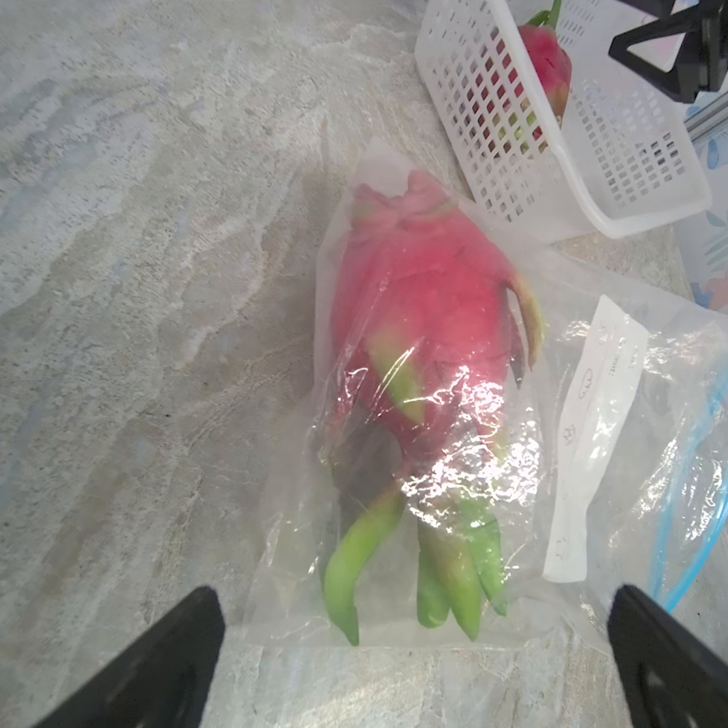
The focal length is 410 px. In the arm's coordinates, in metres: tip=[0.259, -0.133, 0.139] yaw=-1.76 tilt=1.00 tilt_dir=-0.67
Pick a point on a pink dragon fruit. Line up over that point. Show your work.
Pink dragon fruit: pixel (426, 327)
Spot straight below the gripper: (259, 570)
Gap right in the image ≈ 0.028 m
Gap up in the image ≈ 0.088 m
Image right, in the arm's axes = (cos(yaw), sin(yaw)) = (cos(-1.76), sin(-1.76)) = (-0.188, -0.982)
Image up, in the arm's axes = (-sin(yaw), cos(yaw)) = (0.982, -0.188)
Move = gap right × image right + gap up × image up = 0.028 × (-0.188, -0.982) + 0.088 × (0.982, -0.188) = (0.081, -0.044) m
Target = tip + move = (0.259, -0.133) + (0.081, -0.044) = (0.340, -0.177) m
Distance to move = √(0.081² + (-0.044)²) = 0.092 m
Lined up before the move (within 0.02 m)? 0.092 ≥ 0.02, so no
